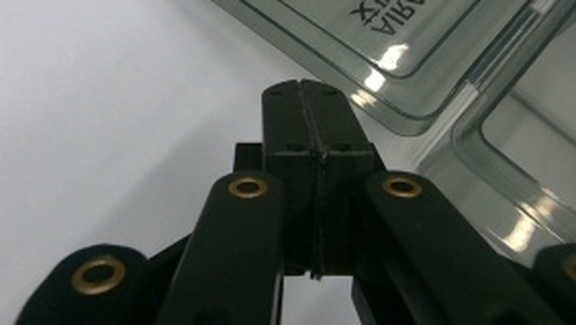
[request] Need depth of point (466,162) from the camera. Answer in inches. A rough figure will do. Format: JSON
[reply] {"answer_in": 4}
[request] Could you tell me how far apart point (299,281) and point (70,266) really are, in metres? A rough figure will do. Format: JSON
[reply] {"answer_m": 0.08}
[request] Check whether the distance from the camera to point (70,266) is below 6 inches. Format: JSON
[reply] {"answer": true}
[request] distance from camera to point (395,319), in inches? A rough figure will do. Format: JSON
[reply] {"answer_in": 3}
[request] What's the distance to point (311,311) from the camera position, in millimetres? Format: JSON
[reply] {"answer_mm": 127}
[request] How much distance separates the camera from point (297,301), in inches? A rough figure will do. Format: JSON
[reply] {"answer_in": 5}
